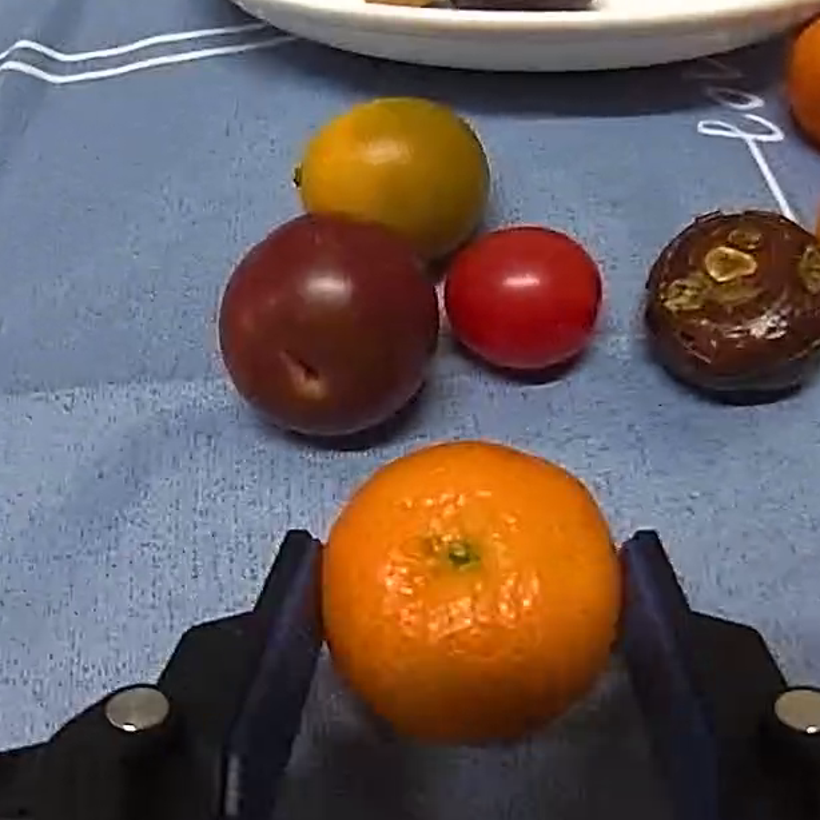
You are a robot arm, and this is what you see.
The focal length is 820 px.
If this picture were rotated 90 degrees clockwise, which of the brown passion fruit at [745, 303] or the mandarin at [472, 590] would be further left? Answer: the mandarin
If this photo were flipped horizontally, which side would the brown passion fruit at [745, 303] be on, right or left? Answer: left
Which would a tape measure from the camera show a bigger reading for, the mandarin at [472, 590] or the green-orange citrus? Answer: the green-orange citrus
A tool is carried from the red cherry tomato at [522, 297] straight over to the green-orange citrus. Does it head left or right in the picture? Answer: left
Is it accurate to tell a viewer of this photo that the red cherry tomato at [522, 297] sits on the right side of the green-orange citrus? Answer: yes
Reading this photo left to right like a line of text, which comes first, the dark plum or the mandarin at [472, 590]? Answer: the dark plum
